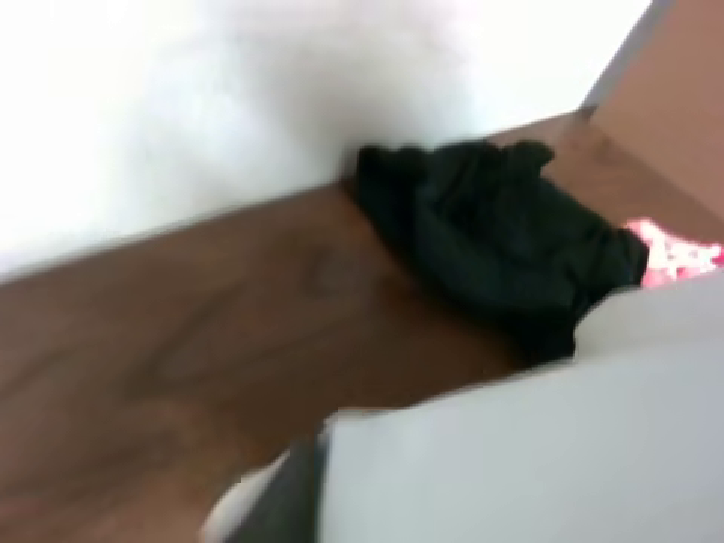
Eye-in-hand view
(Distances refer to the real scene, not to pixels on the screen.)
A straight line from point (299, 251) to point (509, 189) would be 19.7 cm long.
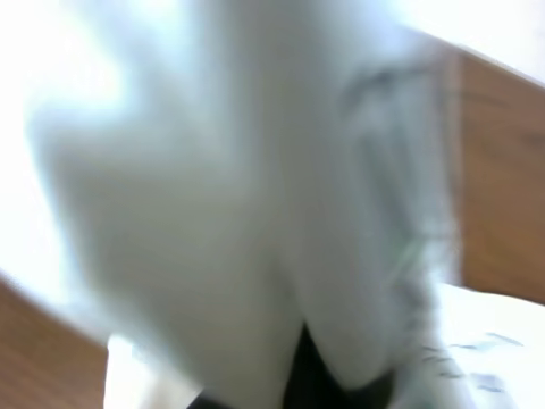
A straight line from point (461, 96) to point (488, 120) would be 4.1 cm long.
